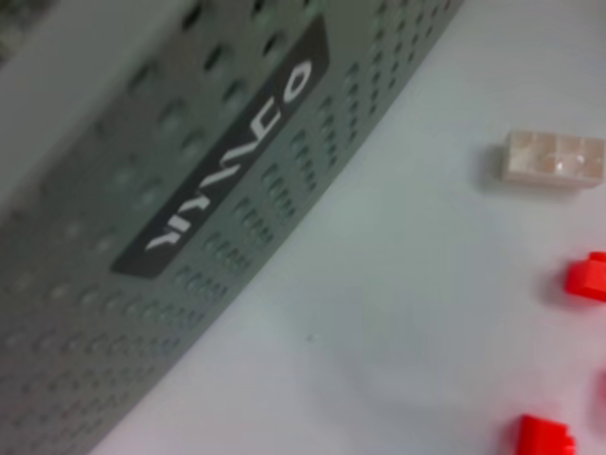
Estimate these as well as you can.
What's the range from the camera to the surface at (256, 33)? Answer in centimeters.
8.7

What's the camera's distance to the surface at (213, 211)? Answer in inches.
4.8

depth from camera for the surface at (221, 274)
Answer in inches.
6.2

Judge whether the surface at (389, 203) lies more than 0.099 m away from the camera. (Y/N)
Y

